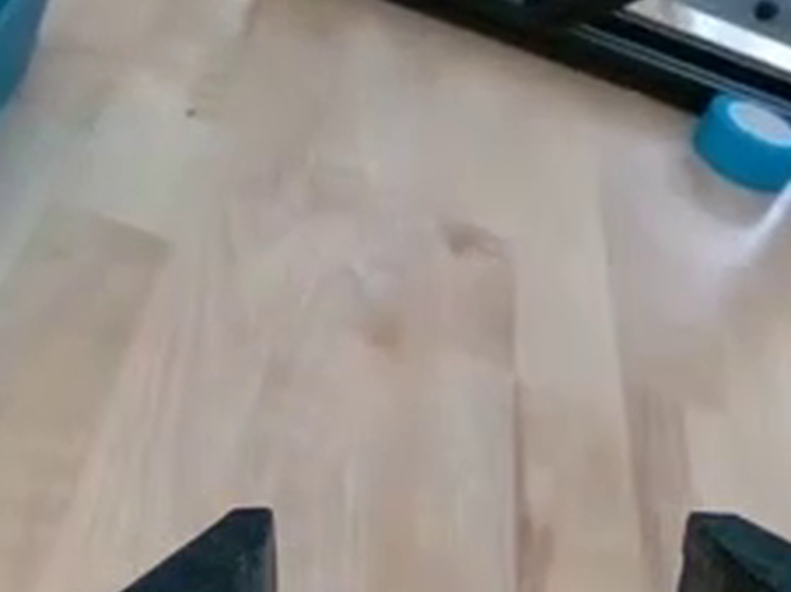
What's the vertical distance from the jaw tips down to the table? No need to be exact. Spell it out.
Seven inches.
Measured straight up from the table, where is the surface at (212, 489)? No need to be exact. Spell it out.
Zero inches.
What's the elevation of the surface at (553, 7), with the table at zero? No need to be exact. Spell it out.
One inch.
